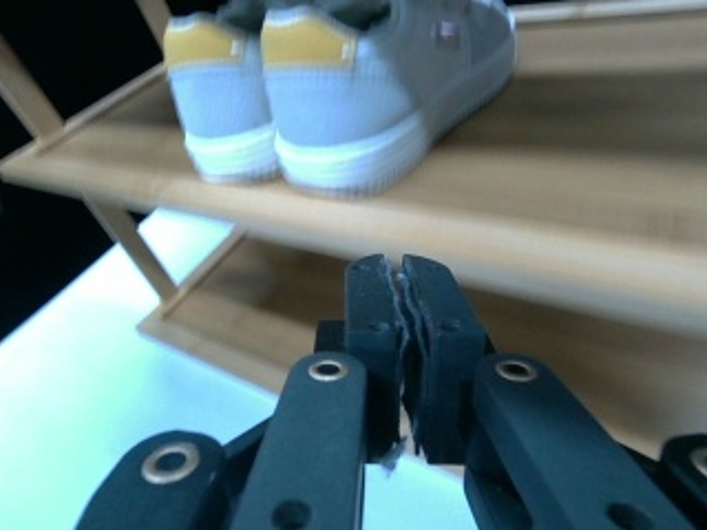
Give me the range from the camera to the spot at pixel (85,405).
The camera is 40.6 cm from the spot at pixel (85,405).
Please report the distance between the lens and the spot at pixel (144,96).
37.6 cm.
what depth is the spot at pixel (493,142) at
Roughly 20.5 cm.
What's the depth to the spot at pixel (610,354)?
Around 31.4 cm.
